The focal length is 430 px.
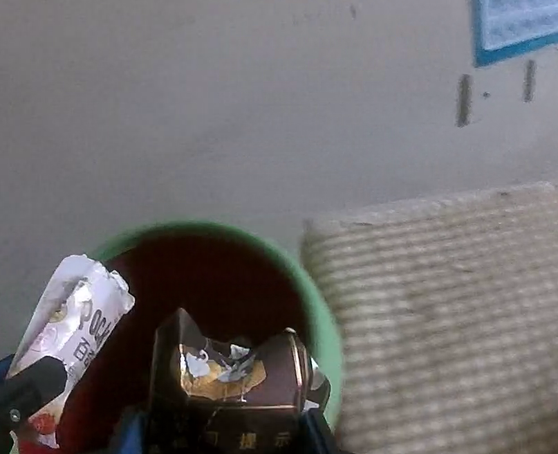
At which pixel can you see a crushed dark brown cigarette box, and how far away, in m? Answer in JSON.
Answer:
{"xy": [227, 410], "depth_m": 0.097}

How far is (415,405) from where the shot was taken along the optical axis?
21.8 cm

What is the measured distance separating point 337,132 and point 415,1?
0.20m

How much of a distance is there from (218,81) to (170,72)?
52mm

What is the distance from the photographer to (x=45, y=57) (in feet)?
1.03

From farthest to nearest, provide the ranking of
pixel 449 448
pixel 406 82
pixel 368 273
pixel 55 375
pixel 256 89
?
pixel 406 82, pixel 256 89, pixel 368 273, pixel 449 448, pixel 55 375

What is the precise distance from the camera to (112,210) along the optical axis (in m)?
0.44

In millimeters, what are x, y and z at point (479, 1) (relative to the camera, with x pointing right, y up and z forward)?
(280, 322, 480)

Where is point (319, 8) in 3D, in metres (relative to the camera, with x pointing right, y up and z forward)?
(0.049, 0.233, 0.408)

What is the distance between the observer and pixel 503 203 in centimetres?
30.3

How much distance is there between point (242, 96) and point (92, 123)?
15.5cm

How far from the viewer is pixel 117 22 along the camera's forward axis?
32.8cm

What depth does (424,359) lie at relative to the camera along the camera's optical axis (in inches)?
9.27

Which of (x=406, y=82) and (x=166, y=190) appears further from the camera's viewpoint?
(x=406, y=82)

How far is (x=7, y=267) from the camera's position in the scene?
41.2 centimetres

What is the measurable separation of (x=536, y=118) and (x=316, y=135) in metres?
0.50

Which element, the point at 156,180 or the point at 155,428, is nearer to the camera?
the point at 155,428

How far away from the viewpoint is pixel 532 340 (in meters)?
0.23
